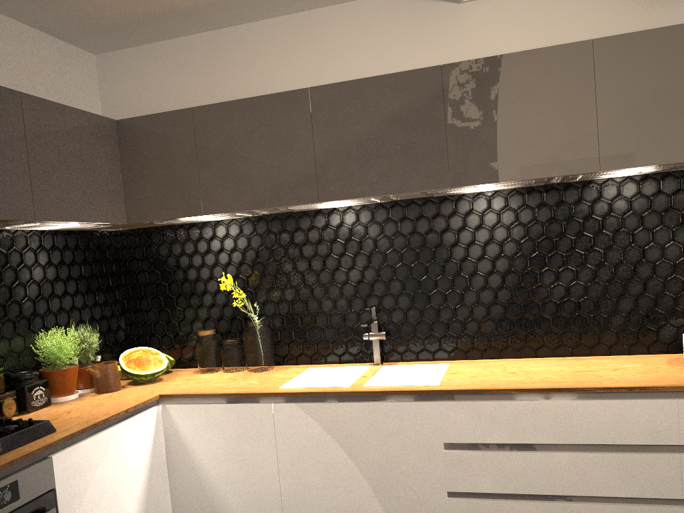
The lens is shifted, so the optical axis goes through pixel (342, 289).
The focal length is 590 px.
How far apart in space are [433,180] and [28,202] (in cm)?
169

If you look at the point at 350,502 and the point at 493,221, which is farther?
the point at 493,221

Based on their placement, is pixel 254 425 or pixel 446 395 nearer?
pixel 446 395

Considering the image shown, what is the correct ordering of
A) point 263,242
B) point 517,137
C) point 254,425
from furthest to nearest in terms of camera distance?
point 263,242 > point 254,425 > point 517,137

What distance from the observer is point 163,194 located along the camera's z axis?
2.95 m

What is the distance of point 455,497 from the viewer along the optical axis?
2.43 meters

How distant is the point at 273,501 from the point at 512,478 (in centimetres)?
105

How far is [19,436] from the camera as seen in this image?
2.10 metres

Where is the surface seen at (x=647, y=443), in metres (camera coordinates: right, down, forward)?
(1.14, 0.58, 2.20)

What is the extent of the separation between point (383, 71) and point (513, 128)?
0.82 metres

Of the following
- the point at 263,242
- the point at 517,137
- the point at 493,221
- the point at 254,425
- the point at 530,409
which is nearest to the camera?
the point at 530,409

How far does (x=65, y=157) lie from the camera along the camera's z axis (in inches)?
103

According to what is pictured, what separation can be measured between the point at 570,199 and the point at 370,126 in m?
0.99

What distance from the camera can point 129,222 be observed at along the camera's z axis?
119 inches

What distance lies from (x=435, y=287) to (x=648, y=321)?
981 mm

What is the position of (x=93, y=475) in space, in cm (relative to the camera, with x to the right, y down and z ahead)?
(-97, 73, 231)

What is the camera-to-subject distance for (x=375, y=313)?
3.00 m

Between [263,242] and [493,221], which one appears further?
[263,242]

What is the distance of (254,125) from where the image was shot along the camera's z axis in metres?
2.79

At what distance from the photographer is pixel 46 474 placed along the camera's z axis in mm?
2086

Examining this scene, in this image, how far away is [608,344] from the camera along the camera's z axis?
9.06 feet

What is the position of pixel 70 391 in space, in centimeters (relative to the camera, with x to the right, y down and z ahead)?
(-129, 48, 281)

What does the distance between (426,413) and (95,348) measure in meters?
1.71
